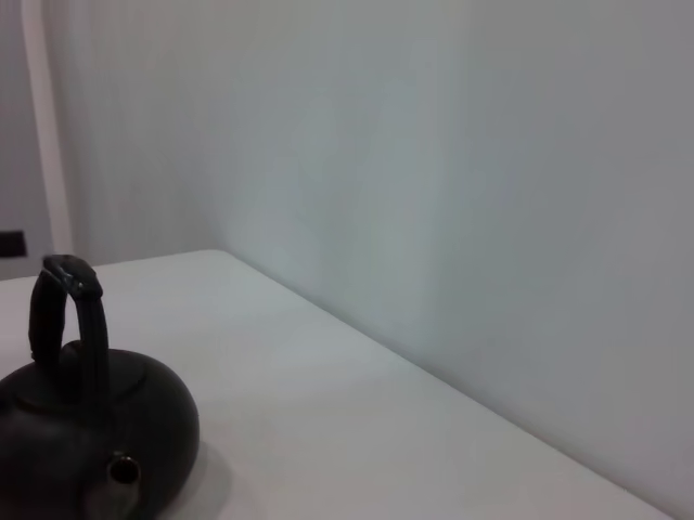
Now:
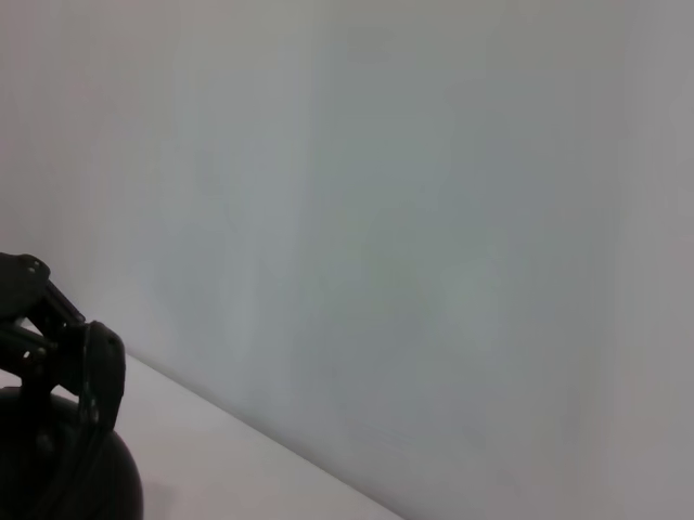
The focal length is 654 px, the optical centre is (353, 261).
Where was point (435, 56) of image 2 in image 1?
out of view
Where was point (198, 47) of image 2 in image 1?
out of view
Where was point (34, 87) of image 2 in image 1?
[170, 14]
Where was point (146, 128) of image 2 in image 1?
[281, 50]
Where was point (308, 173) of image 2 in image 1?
[450, 89]
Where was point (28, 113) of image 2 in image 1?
[167, 41]
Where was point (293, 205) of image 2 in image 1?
[433, 124]
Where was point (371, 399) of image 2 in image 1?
[517, 326]
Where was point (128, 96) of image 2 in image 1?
[262, 18]
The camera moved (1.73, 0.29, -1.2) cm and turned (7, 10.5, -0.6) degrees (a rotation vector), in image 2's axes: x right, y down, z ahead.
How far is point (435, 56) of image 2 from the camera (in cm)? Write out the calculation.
Same point in image 1: out of view, so can't triangulate
Estimated depth ≈ 43.0 cm
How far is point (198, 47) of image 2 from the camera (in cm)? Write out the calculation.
Same point in image 1: out of view, so can't triangulate
Estimated depth ≈ 59.5 cm
